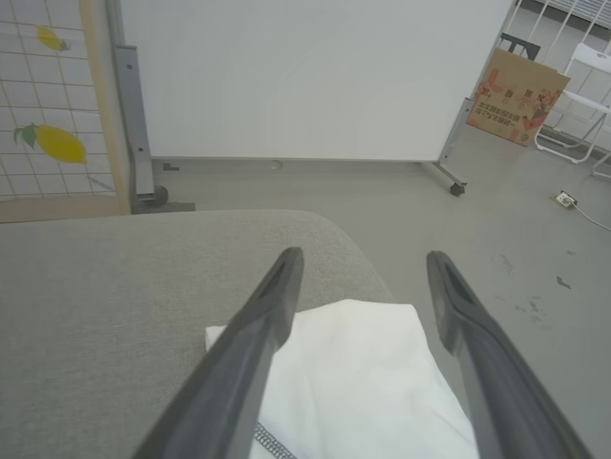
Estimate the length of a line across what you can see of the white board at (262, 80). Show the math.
Physical span: about 110.7 cm
Endpoints: (141, 80), (477, 80)
Span in the image = 477 - 141 = 336 px
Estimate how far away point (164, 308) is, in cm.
25.8
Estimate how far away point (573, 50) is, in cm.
230.2
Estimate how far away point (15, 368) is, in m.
0.19
